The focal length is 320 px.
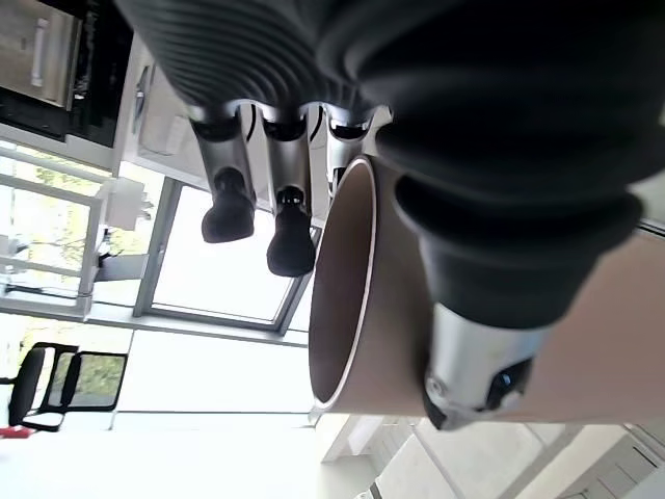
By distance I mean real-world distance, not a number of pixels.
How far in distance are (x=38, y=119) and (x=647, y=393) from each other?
1.599 metres

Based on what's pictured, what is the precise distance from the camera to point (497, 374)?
79 mm

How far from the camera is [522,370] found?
3.15 inches

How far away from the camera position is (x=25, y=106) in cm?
105.8

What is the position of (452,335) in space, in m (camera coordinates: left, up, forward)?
(-0.026, -0.016, 0.075)

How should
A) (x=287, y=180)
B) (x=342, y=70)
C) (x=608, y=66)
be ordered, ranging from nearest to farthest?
(x=608, y=66), (x=342, y=70), (x=287, y=180)

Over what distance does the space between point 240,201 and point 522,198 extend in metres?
0.107

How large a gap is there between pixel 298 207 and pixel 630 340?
0.436 feet

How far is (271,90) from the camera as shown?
8.6 centimetres

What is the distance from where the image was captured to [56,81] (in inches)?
41.09

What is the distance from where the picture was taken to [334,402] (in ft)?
0.353

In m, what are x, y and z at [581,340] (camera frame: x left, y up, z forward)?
(-0.081, -0.025, 0.108)

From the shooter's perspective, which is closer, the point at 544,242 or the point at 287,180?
the point at 544,242

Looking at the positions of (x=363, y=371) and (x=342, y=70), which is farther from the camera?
(x=363, y=371)

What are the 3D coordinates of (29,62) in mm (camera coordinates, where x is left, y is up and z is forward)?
(986, 646, 995)

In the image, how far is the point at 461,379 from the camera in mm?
82

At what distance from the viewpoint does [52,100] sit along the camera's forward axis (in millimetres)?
1063

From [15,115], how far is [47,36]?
28.8cm

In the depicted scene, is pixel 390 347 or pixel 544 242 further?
pixel 390 347

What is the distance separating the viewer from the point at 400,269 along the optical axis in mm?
93

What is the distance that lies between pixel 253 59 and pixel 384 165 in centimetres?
4.5

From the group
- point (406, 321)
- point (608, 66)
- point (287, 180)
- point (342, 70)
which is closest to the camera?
point (608, 66)
